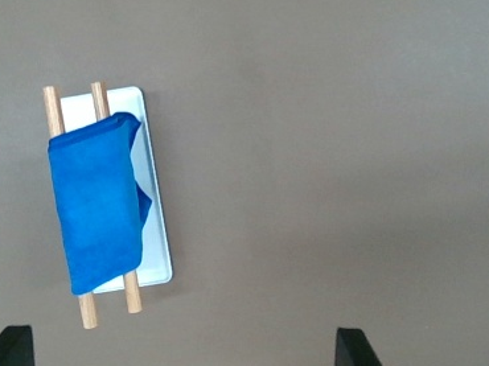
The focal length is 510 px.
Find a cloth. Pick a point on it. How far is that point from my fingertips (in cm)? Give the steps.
Where the fingertips would meet: at (184, 359), depth ≈ 16.4 cm
Cloth: at (102, 205), depth ≈ 49.2 cm
Forward = object depth - fingertip depth = 49.2 - 16.4 = 32.8 cm
Right of the fingertips ≈ -10.0 cm
Down from the fingertips ≈ -2.4 cm
Distance = √(forward² + right² + down²) = √(32.8² + (-10.0)² + (-2.4)²) = 34.4 cm
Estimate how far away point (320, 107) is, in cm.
62.1
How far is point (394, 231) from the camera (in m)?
0.629
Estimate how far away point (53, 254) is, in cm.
63.3
